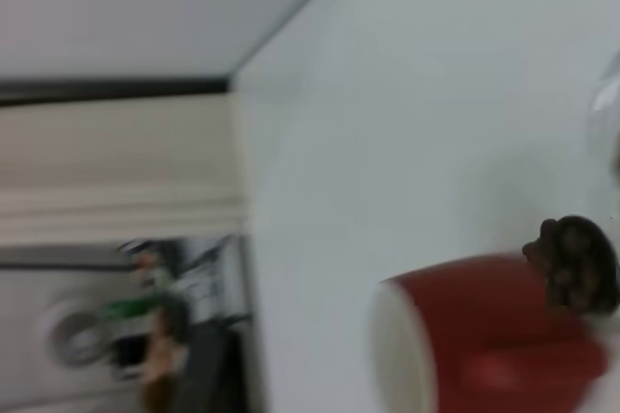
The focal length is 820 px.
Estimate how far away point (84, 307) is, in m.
2.51
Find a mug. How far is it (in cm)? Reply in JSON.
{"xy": [479, 366], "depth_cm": 33.8}
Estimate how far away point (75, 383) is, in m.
2.51
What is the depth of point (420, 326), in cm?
35.0
